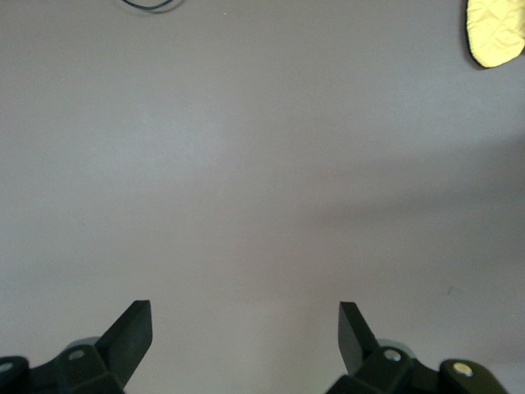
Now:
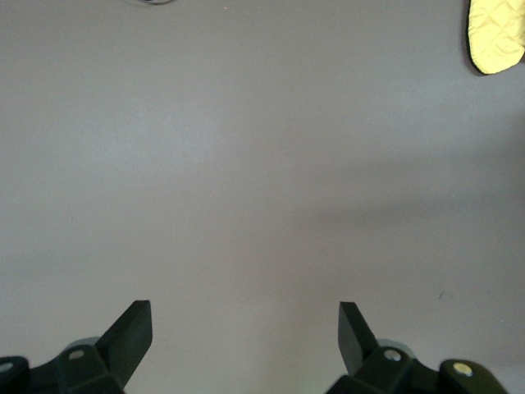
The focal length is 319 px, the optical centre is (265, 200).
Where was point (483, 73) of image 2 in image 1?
[484, 67]
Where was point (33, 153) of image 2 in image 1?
[43, 162]
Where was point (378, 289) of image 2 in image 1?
[385, 286]
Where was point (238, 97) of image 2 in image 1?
[240, 100]
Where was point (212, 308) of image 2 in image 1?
[220, 308]
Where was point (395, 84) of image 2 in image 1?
[395, 82]
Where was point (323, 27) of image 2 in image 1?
[322, 28]
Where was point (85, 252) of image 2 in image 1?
[96, 256]
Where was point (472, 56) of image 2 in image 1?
[471, 50]
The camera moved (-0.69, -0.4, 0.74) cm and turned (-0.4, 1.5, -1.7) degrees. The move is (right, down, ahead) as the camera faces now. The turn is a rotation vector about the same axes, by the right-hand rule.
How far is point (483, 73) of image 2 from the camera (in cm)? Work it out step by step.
Same point in image 1: (484, 67)
Lens distortion: small
Without the rotation = (484, 67) rotated by (0.4, -1.5, 1.7) degrees = (476, 73)
Shift in x = 476 - 483 = -7 px, too small to triangulate
Depth ≈ 56.5 cm
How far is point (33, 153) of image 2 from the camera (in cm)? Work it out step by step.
Same point in image 1: (43, 162)
Lens distortion: small
Without the rotation = (43, 162) rotated by (0.4, -1.5, 1.7) degrees = (31, 152)
Shift in x = 31 - 33 = -2 px, too small to triangulate
Depth ≈ 60.1 cm
